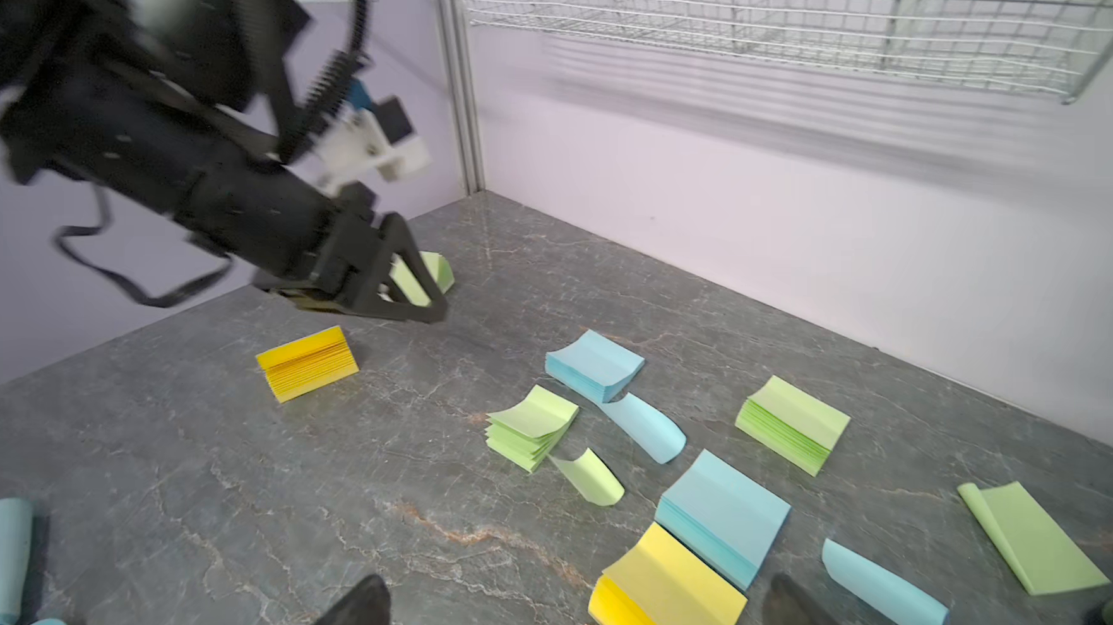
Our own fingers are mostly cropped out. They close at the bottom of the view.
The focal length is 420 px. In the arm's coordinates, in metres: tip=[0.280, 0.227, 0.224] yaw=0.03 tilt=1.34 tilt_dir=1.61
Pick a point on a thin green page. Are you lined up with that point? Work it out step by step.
Thin green page: pixel (1050, 565)
Where the gripper would land, going straight down: below the picture
Offset right in the picture ≈ 0.347 m
Offset up in the picture ≈ 0.113 m
Picture right, in the arm's axes = (cos(yaw), sin(yaw)) = (cos(0.03), sin(0.03)) = (1.000, 0.030)
Picture up, in the arm's axes = (-sin(yaw), cos(yaw)) = (-0.030, 1.000)
Move = offset right × picture right + offset up × picture up = 0.347 × (1.000, 0.030) + 0.113 × (-0.030, 1.000) = (0.344, 0.123) m
Goal = tip + move = (0.280, 0.227) + (0.344, 0.123) = (0.624, 0.350) m
Length of the move = √(0.344² + 0.123²) = 0.365 m
Lined up (within 0.02 m)? 0.365 ≥ 0.02, so no
